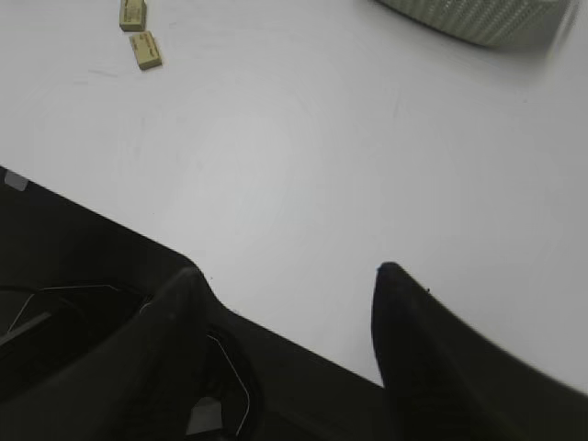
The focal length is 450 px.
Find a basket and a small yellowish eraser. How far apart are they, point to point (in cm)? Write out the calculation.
Basket: at (480, 22), depth ≈ 40.4 cm
Small yellowish eraser: at (143, 45), depth ≈ 42.9 cm
Difference in the image plane ≈ 30.8 cm
Depth difference = 42.9 - 40.4 = 2.5 cm
Total distance = √(difference in the image plane² + depth difference²) = √(30.8² + 2.5²) = 30.9 cm
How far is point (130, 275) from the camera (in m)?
1.097
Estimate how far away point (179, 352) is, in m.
0.094
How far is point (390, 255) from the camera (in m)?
0.394
